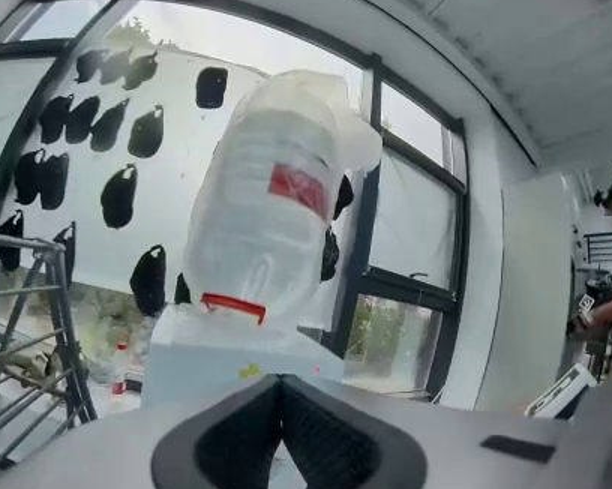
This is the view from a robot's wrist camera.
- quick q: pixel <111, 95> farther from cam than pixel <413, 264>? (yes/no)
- No
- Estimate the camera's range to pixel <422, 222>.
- About 4.3 feet
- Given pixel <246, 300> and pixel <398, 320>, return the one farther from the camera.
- Pixel <398, 320>
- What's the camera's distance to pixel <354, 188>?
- About 3.7 feet
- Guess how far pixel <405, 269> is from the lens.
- About 4.0 feet
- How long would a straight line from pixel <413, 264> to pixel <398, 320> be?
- About 1.1 feet
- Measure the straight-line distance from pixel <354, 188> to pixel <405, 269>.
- About 1.7 feet
